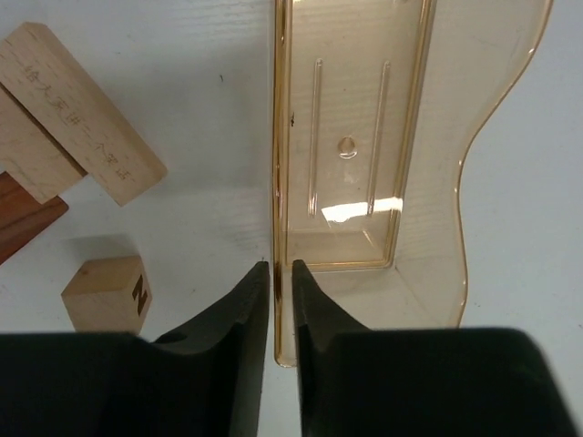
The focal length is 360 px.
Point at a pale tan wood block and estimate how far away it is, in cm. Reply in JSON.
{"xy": [41, 73], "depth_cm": 14.0}
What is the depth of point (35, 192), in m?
0.159
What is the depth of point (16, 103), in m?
0.145
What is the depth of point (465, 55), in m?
0.169
